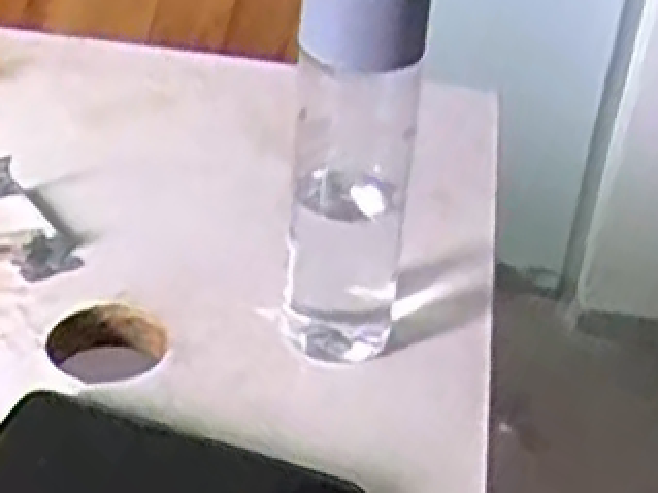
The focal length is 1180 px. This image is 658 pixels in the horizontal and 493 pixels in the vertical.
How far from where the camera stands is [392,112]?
0.546 m

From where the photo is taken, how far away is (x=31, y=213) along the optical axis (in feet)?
2.181

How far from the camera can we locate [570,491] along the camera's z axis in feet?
5.276

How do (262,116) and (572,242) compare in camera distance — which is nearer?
(262,116)

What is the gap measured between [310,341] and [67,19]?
1.096 meters

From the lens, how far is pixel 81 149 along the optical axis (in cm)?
70.4

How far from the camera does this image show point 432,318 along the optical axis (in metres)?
0.601

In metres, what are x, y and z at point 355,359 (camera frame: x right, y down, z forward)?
(0.013, 0.057, 0.590)

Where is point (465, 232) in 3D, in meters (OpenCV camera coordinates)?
(0.083, -0.009, 0.719)

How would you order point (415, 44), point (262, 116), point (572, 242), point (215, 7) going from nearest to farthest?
point (415, 44), point (262, 116), point (215, 7), point (572, 242)

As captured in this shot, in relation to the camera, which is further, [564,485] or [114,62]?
[564,485]

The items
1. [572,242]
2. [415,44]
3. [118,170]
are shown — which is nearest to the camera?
[415,44]

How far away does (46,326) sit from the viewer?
0.601 m

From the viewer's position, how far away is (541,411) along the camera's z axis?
1.549m

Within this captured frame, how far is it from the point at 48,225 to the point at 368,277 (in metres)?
0.180

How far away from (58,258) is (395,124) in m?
0.209

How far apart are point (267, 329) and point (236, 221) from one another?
0.110m

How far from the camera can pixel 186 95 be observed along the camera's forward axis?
2.608 ft

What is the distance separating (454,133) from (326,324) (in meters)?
0.206

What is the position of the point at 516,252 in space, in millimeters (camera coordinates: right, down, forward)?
(274, 9, 1729)

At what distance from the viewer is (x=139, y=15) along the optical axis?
156.4 centimetres

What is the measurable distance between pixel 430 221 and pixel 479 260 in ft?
0.151

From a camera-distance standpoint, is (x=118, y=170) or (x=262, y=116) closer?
(x=118, y=170)
